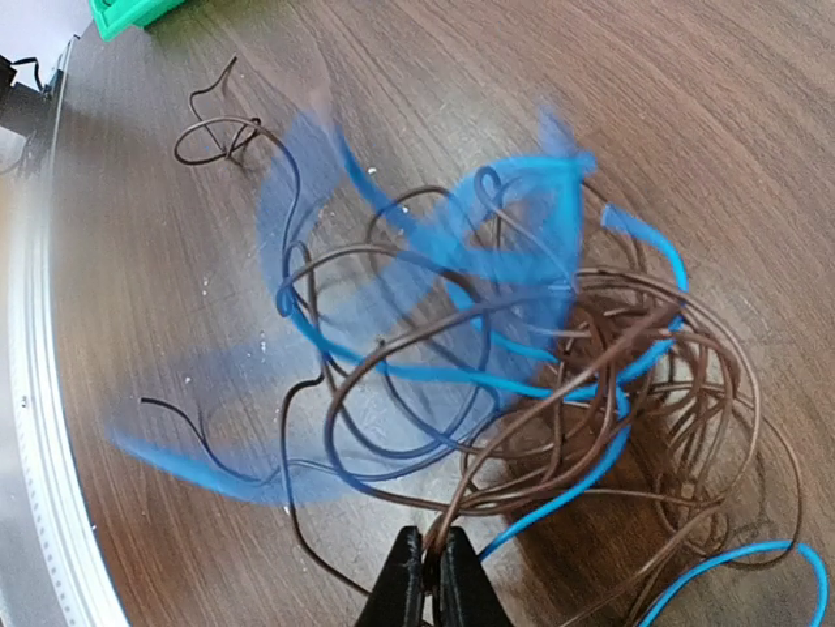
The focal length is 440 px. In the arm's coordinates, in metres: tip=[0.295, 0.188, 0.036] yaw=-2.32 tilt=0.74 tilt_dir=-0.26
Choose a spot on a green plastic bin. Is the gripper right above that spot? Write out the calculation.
Green plastic bin: pixel (114, 16)
Spot straight below the gripper: (431, 548)
Offset right in the image ~ -0.273 m
Offset up in the image ~ 0.336 m
Image right, in the arm's axes = (cos(yaw), sin(yaw)) = (cos(-2.32), sin(-2.32)) = (-0.681, -0.732)
Image up, in the arm's axes = (-sin(yaw), cos(yaw)) = (0.732, -0.681)
Move = offset right * image right + offset up * image up = -0.273 * (-0.681, -0.732) + 0.336 * (0.732, -0.681) = (0.432, -0.029) m
Goal = tip + move = (0.295, 0.188) + (0.432, -0.029) = (0.727, 0.159) m
Length of the move = sqrt(0.432**2 + (-0.029)**2) = 0.433 m
Lined up (within 0.02 m)? 0.433 >= 0.02, so no
